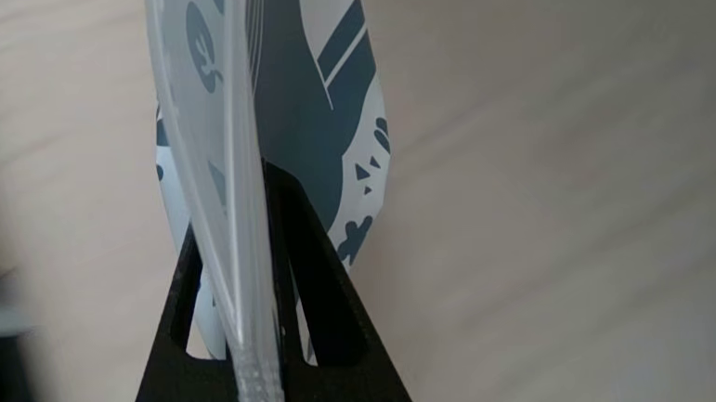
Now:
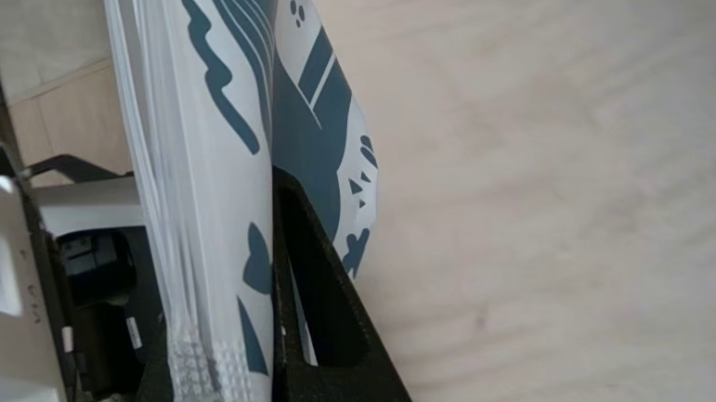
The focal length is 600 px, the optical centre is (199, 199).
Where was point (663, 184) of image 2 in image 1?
[470, 310]
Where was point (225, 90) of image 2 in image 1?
moved
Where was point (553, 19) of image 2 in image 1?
hidden
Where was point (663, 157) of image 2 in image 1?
[469, 271]
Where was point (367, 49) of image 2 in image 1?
[107, 136]
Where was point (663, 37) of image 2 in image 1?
[466, 113]
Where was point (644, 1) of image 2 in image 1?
[443, 69]
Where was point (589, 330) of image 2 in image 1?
out of view
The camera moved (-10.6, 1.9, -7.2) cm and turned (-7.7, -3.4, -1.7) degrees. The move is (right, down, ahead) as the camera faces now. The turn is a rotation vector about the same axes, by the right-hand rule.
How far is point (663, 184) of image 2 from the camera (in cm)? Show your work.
Match in image 1: (470, 310)
Lens distortion: small
Without the rotation = (470, 310) rotated by (7.7, 3.4, 1.7) degrees = (507, 239)
Parallax in x = 507 - 663 = -156 px
Pixels from centre = 507 - 199 = 308 px
Depth = (focal length · move right - pixels from centre · move ahead) / parallax = (600 · (-10.6) - 308 · (-7.2)) / (-156) = (-6360 - (-2217.6)) / (-156) = -4142.4 / (-156) = 26.6 cm
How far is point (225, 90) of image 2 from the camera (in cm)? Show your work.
Match in image 1: it moved, so can't triangulate
Depth ≈ 9.2 cm
